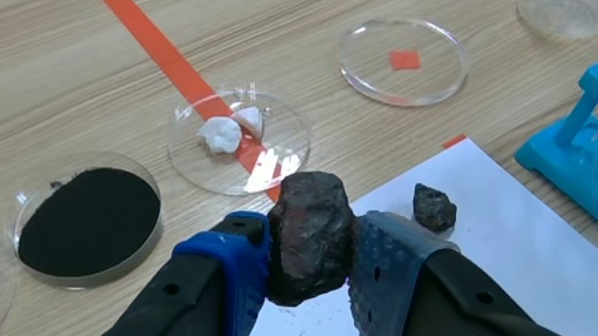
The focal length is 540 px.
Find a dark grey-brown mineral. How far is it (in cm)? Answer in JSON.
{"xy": [310, 218], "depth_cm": 13.8}
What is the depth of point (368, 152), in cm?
33.3
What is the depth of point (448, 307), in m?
0.102
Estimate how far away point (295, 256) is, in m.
0.137
